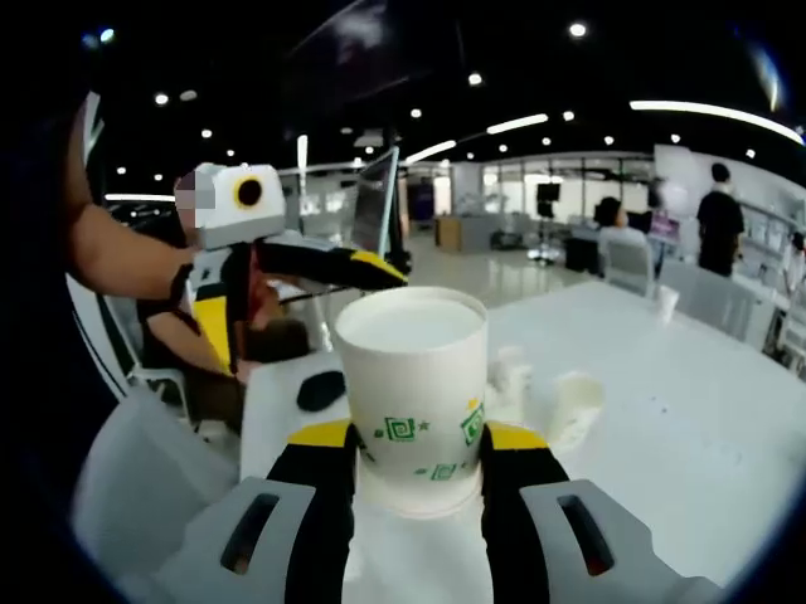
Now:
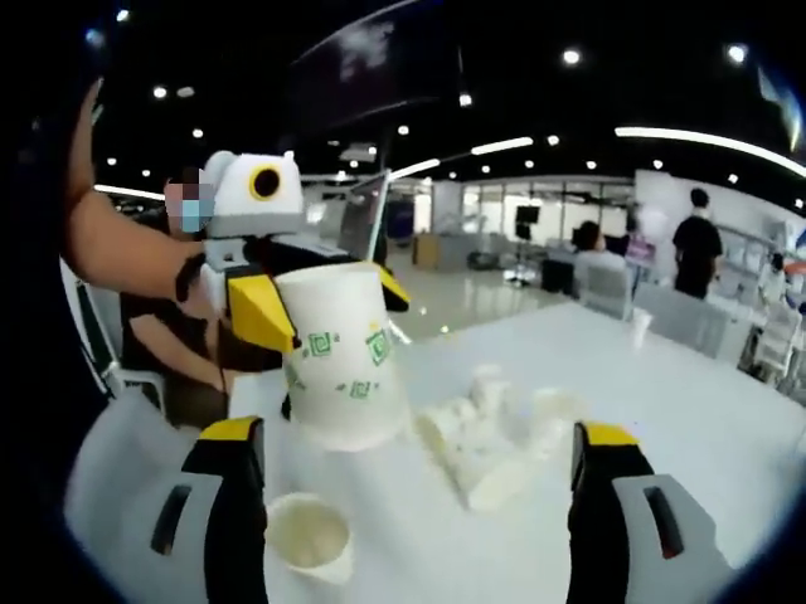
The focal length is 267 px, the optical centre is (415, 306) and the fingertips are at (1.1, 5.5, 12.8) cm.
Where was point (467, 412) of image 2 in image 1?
[490, 397]
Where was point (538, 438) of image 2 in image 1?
[563, 425]
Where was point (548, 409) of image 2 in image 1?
[573, 394]
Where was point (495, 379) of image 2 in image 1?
[518, 362]
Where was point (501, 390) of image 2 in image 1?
[525, 374]
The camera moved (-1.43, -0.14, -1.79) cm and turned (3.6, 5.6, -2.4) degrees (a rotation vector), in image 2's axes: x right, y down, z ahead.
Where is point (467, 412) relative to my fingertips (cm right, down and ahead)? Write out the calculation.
Match in image 1: (490, 397)
Lens distortion: small
Without the rotation = (490, 397) rotated by (-3.6, -5.6, 2.4) degrees = (460, 416)
Parallax in x = 460 - 467 = -7 px, too small to triangulate
Depth by eye ≈ 33.9 cm
Right of the camera ≈ 7.1 cm
Down from the camera ≈ 14.5 cm
Offset = (right, down, depth) - fingertips = (7.1, 14.5, 33.9) - (1.1, 5.5, 12.8) = (6.0, 9.0, 21.1) cm
Between the fingers? no
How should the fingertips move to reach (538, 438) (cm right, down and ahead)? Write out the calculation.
Match in image 1: (563, 425)
Lens distortion: too large to triangulate
Depth by eye ≈ 28.9 cm
Right of the camera ≈ 15.9 cm
Down from the camera ≈ 17.2 cm
Offset = (right, down, depth) - fingertips = (15.9, 17.2, 28.9) - (1.1, 5.5, 12.8) = (14.8, 11.7, 16.1) cm
Between the fingers? no
